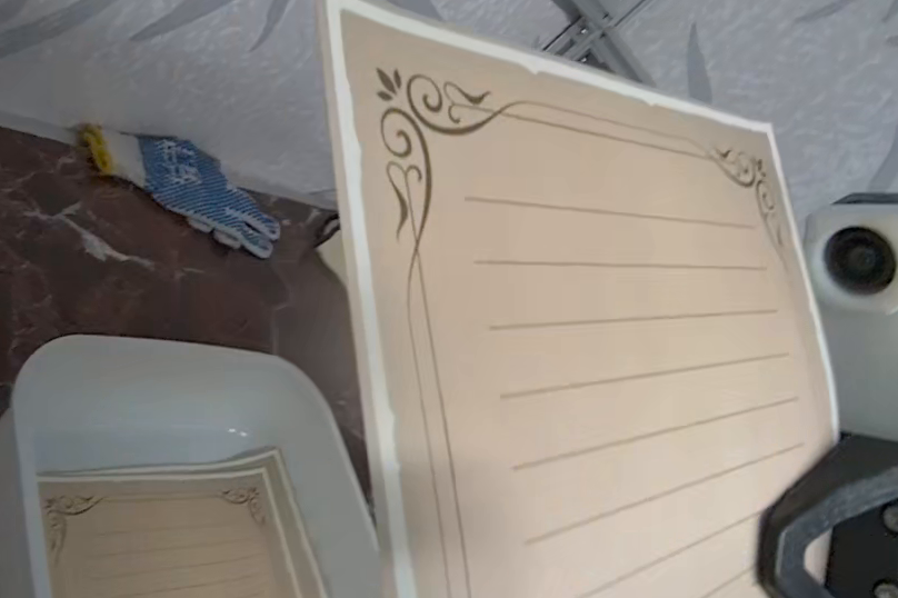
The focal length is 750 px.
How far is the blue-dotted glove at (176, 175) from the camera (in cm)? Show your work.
Actual span ≈ 21.4 cm
Edges: (87, 123), (279, 236)
Apparent span = √((279 − 87)² + (236 − 123)²) = 223 px
Depth = focal length × actual span / apparent span = 750 × 21.4 / 223 = 72.0 cm
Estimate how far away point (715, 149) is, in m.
0.21
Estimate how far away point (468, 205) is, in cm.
14.1
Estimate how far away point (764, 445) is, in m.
0.20
